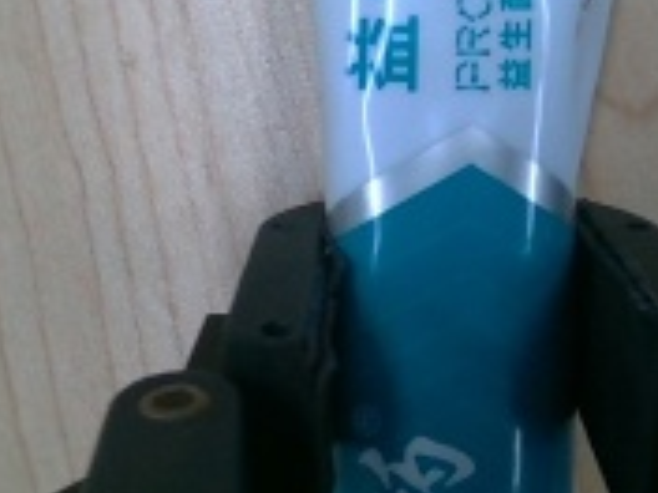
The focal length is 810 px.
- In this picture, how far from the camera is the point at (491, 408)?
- 3.1 inches.
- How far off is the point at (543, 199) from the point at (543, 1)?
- 0.7 inches.
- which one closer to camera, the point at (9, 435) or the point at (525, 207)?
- The point at (525, 207).
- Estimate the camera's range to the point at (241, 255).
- 4.5 inches.
